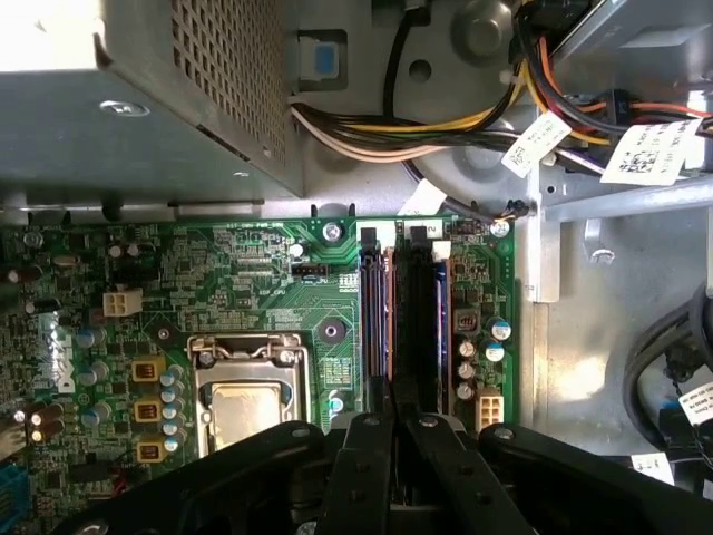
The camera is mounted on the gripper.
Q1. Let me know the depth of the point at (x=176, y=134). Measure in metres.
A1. 0.078 metres.

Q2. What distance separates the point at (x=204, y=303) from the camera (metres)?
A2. 0.193 metres.

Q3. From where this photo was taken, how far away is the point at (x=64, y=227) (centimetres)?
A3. 19.3 centimetres.

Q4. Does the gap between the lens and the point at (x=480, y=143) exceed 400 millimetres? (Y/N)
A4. N.

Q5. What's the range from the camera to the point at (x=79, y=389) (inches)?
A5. 7.8 inches.

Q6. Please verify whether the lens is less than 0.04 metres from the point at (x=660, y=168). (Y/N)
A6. N.

